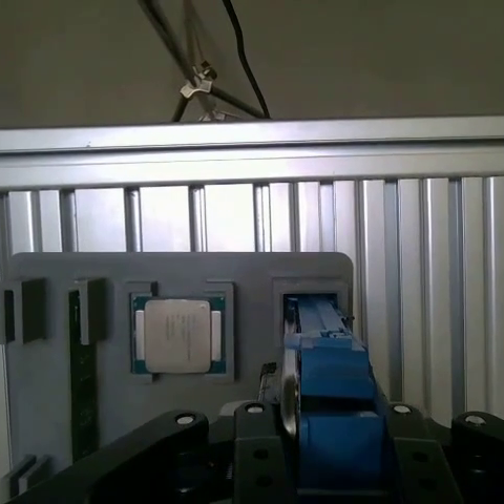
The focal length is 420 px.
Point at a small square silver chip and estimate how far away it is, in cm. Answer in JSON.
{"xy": [177, 324], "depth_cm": 23.6}
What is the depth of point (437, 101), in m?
1.063
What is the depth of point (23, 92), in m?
1.060
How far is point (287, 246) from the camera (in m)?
0.256
